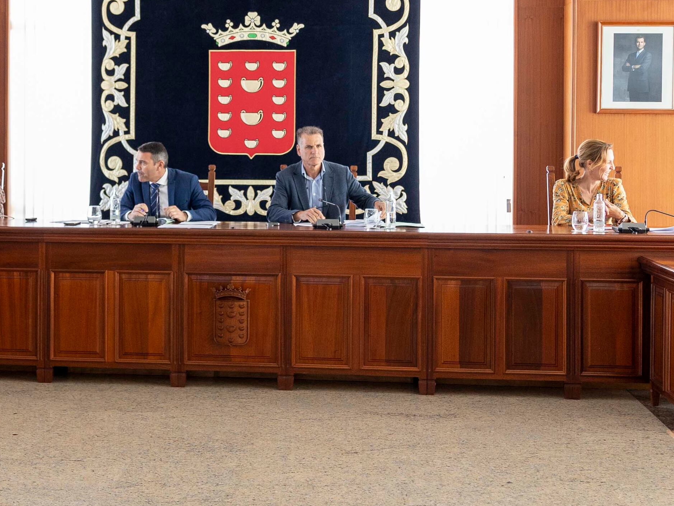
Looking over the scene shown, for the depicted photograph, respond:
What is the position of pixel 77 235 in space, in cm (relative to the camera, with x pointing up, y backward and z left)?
(10, -626, 154)

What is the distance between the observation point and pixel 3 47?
9.10 meters

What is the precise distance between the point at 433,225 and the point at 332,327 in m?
0.99

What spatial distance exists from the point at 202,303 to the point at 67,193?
3.42m

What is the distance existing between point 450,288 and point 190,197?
83.0 inches

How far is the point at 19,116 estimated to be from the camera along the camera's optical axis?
30.2ft

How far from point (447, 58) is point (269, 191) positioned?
1866 mm

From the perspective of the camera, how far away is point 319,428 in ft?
18.2

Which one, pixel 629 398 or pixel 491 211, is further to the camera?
pixel 491 211

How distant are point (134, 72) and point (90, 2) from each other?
753 mm

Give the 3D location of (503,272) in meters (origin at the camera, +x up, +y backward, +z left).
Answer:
(-0.09, -6.33, -0.92)

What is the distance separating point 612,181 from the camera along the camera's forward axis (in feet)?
23.8

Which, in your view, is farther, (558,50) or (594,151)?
(558,50)

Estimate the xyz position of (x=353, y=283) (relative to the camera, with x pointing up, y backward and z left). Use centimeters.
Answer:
(-17, -633, -8)

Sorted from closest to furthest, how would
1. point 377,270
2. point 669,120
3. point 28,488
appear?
1. point 28,488
2. point 377,270
3. point 669,120

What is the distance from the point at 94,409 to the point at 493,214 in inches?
176

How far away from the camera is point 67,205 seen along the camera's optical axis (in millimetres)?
9316

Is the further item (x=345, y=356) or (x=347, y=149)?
(x=347, y=149)

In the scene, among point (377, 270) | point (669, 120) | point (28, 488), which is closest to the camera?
point (28, 488)

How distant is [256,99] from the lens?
903 cm

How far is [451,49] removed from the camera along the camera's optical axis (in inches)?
360

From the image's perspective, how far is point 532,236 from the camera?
20.6ft

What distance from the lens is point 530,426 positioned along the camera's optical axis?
578cm
